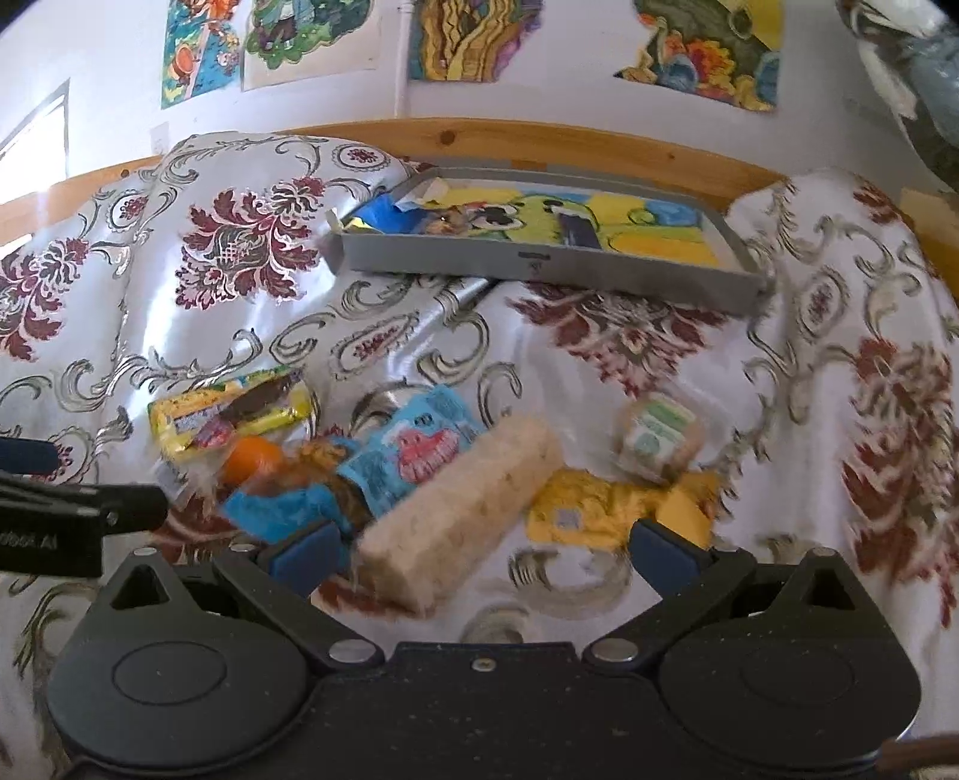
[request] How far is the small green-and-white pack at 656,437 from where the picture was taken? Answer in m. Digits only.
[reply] 0.234
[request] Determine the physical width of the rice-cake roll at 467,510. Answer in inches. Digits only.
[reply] 1.7
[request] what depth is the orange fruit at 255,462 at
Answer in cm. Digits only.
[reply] 22.2
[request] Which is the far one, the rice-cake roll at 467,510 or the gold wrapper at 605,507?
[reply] gold wrapper
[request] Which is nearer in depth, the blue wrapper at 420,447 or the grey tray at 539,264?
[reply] blue wrapper
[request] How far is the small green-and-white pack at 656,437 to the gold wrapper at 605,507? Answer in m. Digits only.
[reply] 0.049
